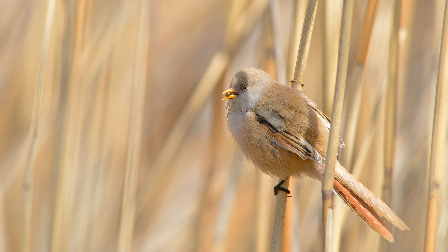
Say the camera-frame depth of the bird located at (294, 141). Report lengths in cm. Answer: 25.9 centimeters
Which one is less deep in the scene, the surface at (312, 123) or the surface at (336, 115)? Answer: the surface at (336, 115)
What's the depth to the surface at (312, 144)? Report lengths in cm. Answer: 26.4 centimeters
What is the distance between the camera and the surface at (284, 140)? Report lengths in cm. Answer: 26.3 centimeters
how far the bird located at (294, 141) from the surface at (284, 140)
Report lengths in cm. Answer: 0.7 centimeters
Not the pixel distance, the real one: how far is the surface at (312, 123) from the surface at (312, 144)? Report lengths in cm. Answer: 1.3 centimeters
